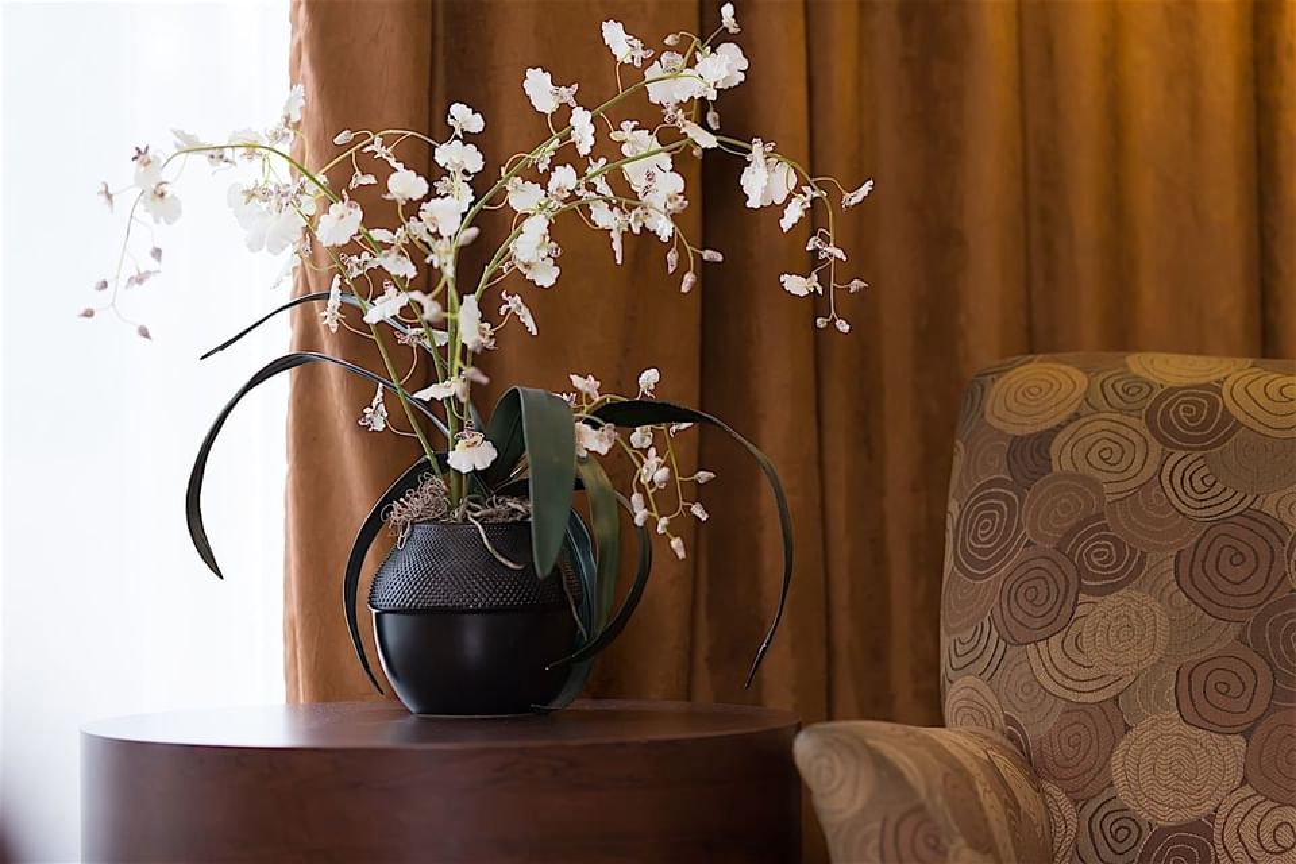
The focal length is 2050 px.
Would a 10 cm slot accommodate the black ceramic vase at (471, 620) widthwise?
No

